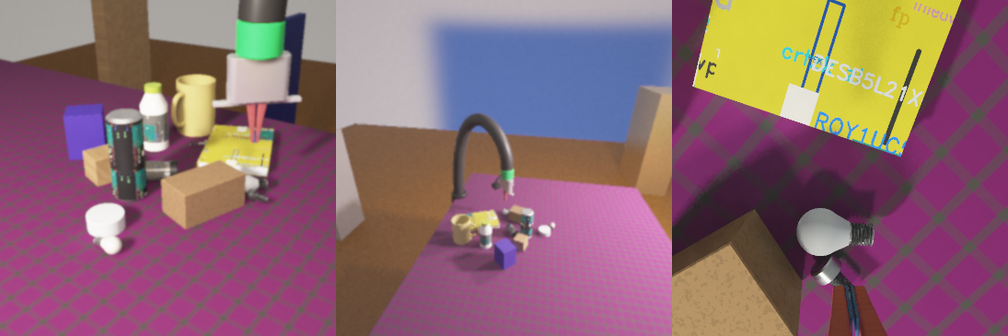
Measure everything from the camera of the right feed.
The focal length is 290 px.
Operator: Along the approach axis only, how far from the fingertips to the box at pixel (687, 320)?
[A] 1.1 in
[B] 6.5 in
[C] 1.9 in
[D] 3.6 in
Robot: [A]
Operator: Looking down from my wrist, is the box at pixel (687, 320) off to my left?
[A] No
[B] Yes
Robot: [B]
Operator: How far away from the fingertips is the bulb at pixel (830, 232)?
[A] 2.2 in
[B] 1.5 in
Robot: [A]
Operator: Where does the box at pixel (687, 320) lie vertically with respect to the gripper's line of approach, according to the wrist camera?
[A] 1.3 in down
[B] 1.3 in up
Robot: [A]
